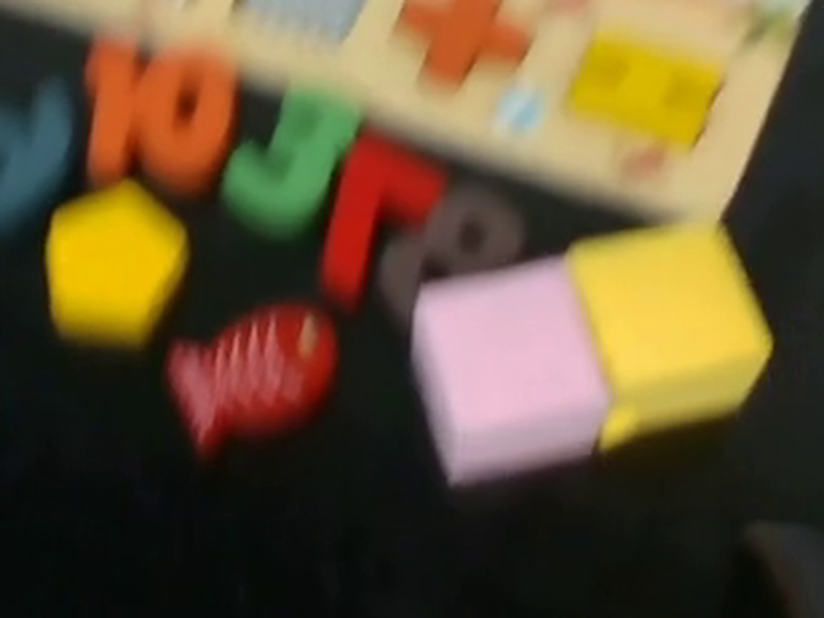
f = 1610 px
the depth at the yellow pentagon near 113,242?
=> 0.413 meters from the camera.
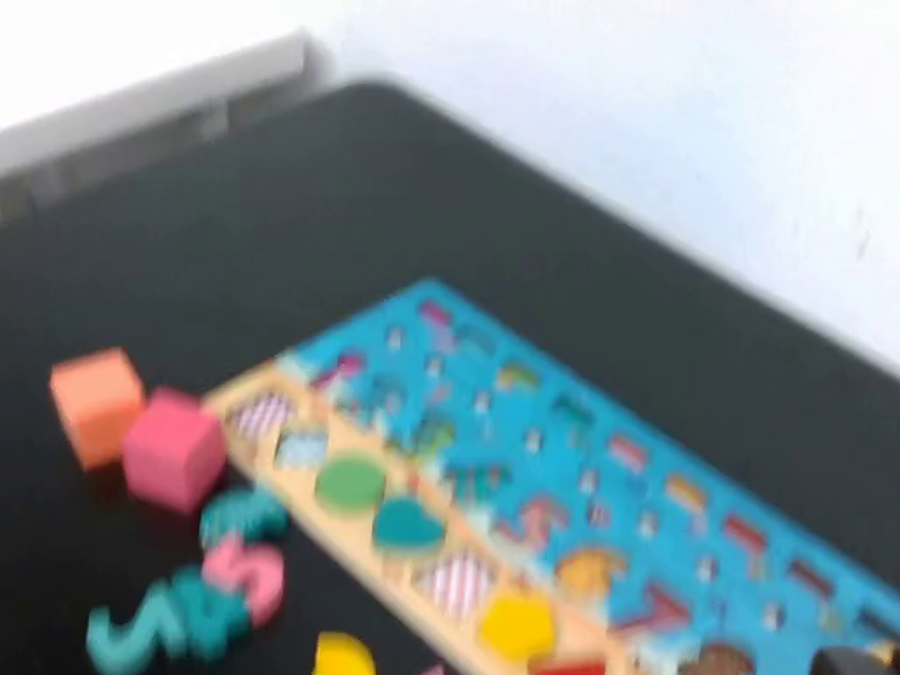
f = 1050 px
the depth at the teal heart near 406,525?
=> 0.520 meters from the camera.
